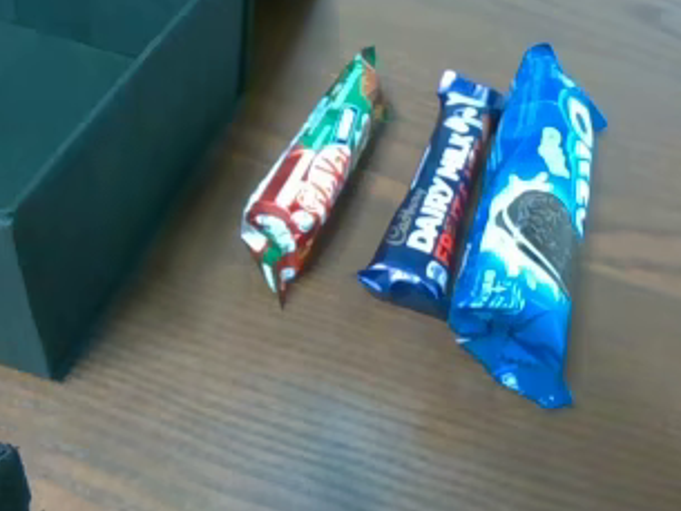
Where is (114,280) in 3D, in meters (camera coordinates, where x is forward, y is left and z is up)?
(0.272, 0.083, -0.009)

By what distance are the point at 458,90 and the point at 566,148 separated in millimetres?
68

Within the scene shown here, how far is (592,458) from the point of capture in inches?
10.15

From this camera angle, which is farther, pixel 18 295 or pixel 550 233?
pixel 550 233

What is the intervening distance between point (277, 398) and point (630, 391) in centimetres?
13.7

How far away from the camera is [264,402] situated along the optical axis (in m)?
0.254

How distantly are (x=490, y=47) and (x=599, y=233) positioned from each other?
0.153 m

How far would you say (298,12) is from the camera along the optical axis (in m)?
0.424

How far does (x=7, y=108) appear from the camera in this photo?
32.8 centimetres

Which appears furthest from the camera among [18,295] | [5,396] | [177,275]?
[177,275]

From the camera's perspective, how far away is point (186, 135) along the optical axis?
0.299 metres

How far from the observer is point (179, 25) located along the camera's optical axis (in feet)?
0.856

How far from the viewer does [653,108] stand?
41.6cm

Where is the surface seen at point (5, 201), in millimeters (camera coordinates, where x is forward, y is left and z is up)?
(294, 134, 22)

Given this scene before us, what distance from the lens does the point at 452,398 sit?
10.49 inches

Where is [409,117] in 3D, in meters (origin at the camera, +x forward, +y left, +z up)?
(0.374, -0.036, 0.072)

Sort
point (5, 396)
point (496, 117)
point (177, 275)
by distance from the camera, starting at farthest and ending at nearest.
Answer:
point (496, 117), point (177, 275), point (5, 396)

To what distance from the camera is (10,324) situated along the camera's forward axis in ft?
0.747

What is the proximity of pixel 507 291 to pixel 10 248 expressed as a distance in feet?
0.511

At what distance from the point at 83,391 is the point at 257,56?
8.34 inches

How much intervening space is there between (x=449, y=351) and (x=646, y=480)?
3.27 inches

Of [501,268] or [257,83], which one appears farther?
[257,83]

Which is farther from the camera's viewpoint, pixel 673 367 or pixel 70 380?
pixel 673 367
